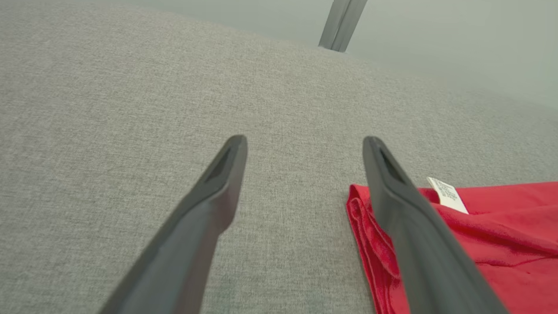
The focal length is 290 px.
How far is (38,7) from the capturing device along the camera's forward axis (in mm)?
310

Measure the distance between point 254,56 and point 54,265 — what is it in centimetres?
26.2

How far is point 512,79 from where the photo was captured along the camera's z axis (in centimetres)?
76.7

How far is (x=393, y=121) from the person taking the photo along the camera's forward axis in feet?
0.982

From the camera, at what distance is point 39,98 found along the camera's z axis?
0.218 metres

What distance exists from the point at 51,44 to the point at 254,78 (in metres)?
0.192

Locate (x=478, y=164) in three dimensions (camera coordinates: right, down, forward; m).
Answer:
(0.206, 0.008, 0.283)

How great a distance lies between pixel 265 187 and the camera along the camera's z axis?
208mm

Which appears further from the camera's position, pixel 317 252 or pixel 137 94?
pixel 137 94

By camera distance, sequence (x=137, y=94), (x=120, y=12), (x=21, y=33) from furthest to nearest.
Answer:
(x=120, y=12) → (x=21, y=33) → (x=137, y=94)

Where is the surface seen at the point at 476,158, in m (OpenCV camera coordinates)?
(0.208, 0.002, 0.289)

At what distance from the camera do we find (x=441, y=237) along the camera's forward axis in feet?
0.216

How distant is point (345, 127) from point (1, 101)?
0.903 feet

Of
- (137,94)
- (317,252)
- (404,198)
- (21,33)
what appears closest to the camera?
(404,198)

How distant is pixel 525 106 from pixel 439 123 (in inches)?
10.49

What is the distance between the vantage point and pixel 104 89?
0.780 ft

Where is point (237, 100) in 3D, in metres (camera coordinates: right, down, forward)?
(-0.038, -0.053, 0.264)

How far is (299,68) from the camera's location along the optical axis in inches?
13.24

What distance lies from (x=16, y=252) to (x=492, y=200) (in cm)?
32.9

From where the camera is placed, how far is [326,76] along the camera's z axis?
13.24 inches

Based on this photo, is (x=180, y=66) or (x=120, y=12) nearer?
(x=180, y=66)

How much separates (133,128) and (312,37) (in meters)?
0.583

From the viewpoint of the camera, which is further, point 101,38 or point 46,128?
point 101,38
